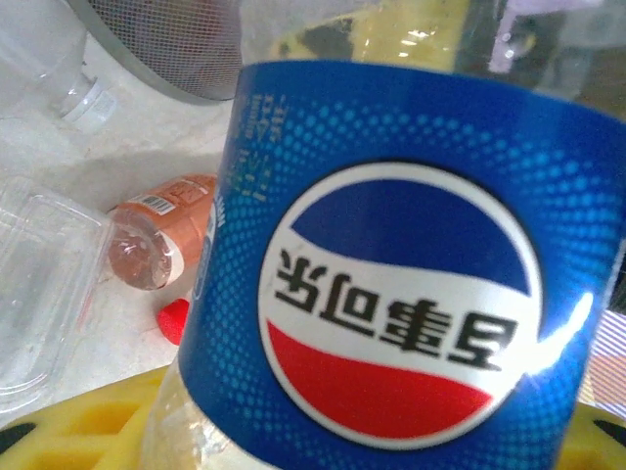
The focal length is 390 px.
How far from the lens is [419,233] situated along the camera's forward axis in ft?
0.162

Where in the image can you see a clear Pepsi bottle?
[391,294]

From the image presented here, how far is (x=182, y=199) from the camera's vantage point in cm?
24.5

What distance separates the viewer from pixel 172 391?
0.067m

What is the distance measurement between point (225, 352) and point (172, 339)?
0.773ft

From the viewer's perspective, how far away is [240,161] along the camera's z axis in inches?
2.42

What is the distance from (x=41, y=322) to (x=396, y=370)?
23.8 cm

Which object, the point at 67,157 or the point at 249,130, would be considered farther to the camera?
the point at 67,157

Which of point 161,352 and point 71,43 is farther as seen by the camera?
point 161,352

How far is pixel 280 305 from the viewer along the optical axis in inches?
2.17

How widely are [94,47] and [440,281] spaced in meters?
0.316

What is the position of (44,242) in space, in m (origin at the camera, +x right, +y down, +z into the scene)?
(-0.157, 0.004, 0.227)

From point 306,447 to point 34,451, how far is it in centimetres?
3.9

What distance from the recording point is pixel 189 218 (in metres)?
0.240

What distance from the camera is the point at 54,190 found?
0.237 metres

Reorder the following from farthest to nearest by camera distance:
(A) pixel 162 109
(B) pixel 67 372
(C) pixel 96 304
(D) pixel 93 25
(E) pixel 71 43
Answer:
(A) pixel 162 109 > (D) pixel 93 25 > (C) pixel 96 304 > (B) pixel 67 372 > (E) pixel 71 43

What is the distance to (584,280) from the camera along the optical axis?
0.050 metres

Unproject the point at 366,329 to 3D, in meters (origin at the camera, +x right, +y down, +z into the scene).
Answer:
(0.008, 0.012, 0.051)
